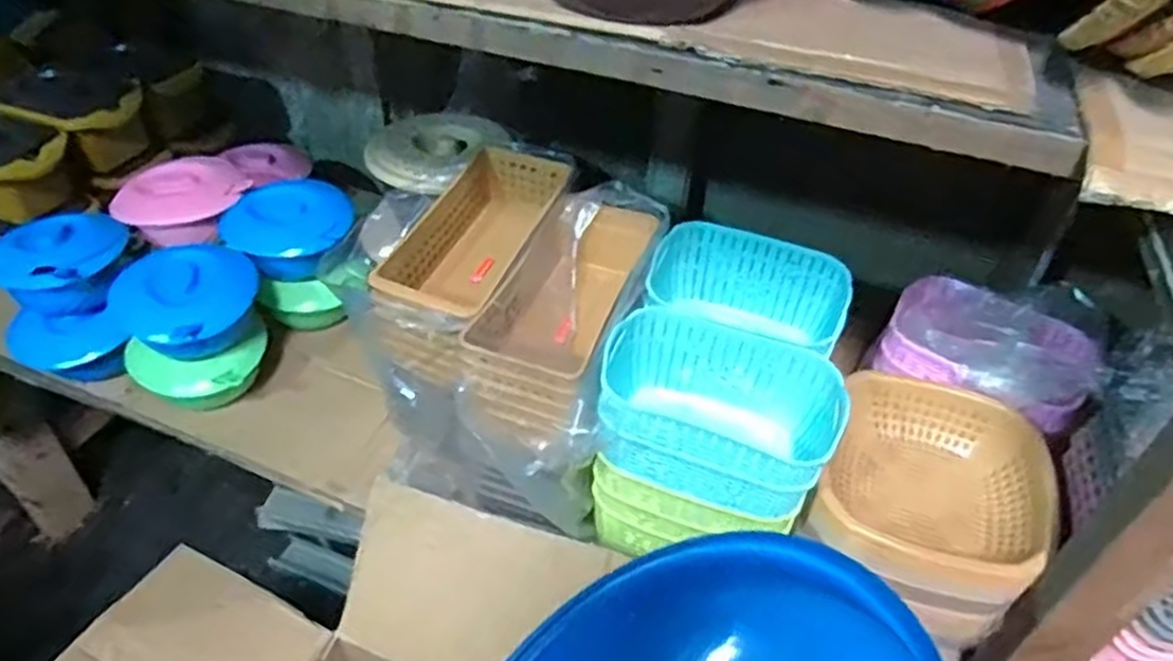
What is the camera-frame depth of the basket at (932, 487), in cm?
84.3
